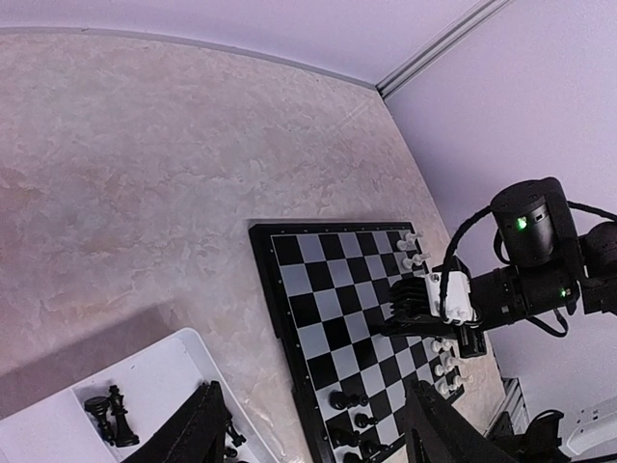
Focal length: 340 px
The estimated depth of the spot at pixel column 164, row 221 from the camera is 29.2 cm.
The spot at pixel column 388, row 252 and the spot at pixel column 80, row 184 differ in depth, and the closer of them is the spot at pixel column 80, row 184.
As far as I can tell, the spot at pixel column 253, row 367 is 28.8 cm from the camera.
